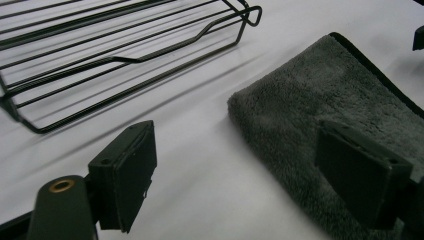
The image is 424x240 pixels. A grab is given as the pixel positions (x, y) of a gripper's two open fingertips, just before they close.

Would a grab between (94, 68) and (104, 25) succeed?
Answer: No

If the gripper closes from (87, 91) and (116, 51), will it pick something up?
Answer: Yes

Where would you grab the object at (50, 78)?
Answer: [[97, 98], [108, 47]]

